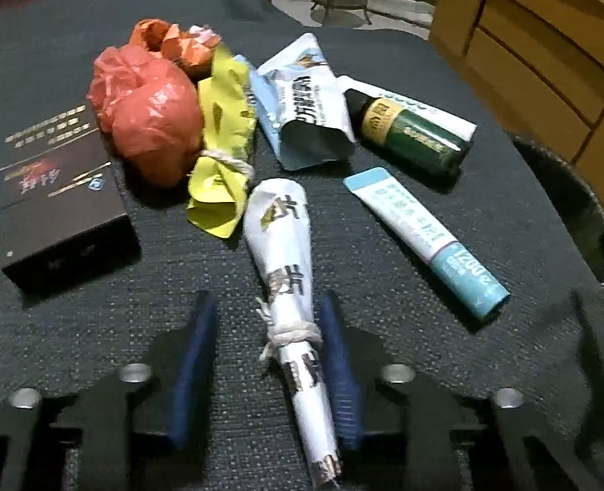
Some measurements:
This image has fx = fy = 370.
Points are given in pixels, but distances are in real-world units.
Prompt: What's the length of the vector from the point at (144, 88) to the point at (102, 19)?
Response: 11.5 inches.

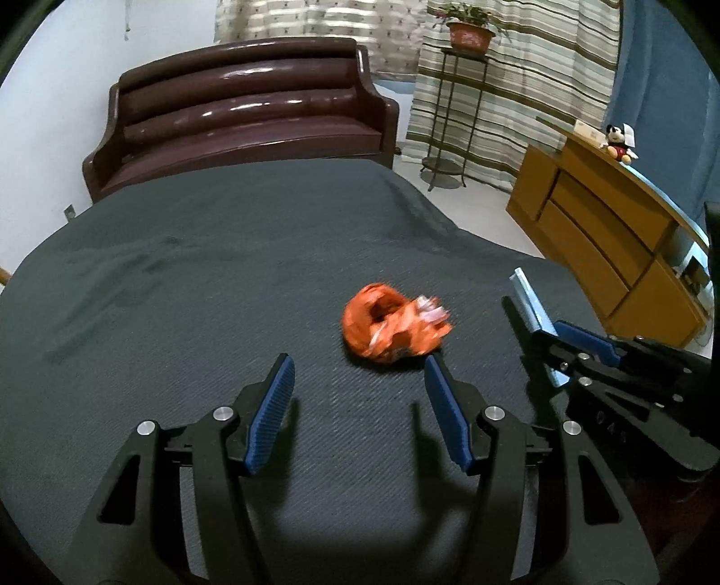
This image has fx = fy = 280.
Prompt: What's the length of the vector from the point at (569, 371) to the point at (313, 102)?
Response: 76.6 inches.

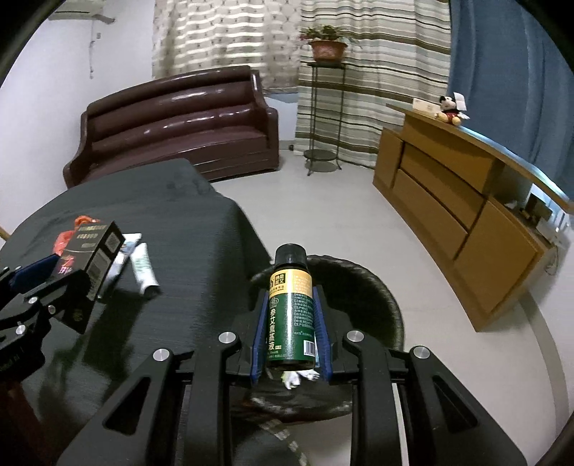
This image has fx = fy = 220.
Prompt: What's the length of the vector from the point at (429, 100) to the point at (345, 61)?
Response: 30.7 inches.

